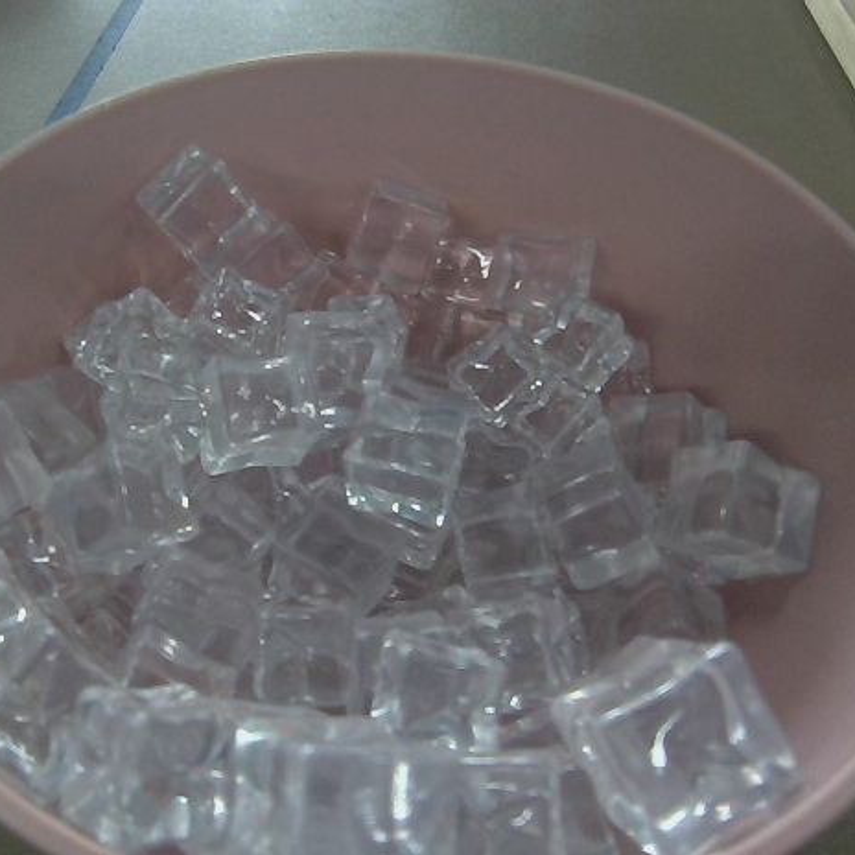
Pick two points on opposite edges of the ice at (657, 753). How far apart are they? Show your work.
Physical size ≈ 2.8 cm
Edge pixels: (595, 790), (761, 694)
Size in pixels = √((761 − 595)² + (790 − 694)²) = 192 px
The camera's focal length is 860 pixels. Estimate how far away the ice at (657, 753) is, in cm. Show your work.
Depth = focal length × physical size ÷ size in pixels = 860 × 2.8 ÷ 192 = 12.5 cm
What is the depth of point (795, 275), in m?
0.19
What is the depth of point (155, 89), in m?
0.21
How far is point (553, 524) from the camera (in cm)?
19.7
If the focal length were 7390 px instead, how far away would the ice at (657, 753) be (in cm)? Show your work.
Depth = focal length × physical size ÷ size in pixels = 7390 × 2.8 ÷ 192 = 107.8 cm
